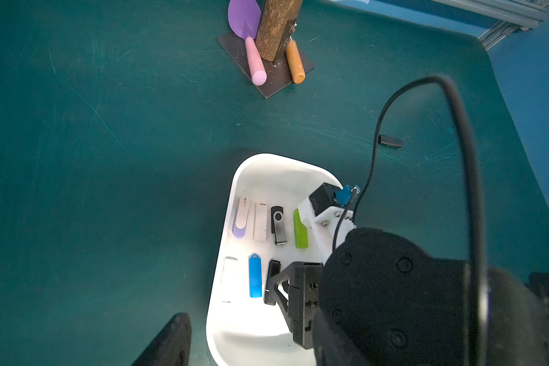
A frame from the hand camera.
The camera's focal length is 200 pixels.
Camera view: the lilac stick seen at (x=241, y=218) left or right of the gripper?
left
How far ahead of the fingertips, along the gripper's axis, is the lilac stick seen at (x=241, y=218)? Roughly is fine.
0.19 metres
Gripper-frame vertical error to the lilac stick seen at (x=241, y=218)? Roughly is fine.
0.08 metres down
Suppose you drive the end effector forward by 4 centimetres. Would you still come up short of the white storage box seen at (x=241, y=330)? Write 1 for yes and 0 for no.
1
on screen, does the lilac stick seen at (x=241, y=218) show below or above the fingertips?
above
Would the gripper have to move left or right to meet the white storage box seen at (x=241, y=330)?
left
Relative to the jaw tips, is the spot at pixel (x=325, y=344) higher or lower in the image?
lower
